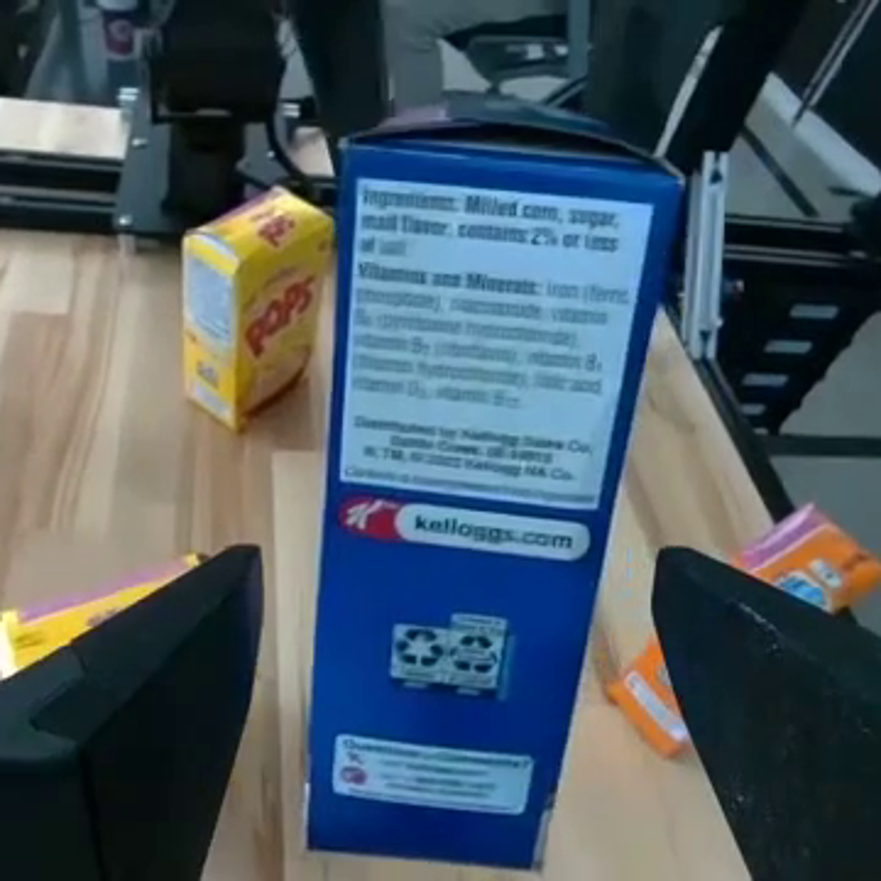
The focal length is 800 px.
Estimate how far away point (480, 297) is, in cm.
10.2
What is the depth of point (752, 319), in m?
0.718
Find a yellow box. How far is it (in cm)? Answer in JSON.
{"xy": [258, 255], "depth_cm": 39.9}
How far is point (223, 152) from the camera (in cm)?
55.1
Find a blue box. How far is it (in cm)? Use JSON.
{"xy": [507, 216], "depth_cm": 9.8}
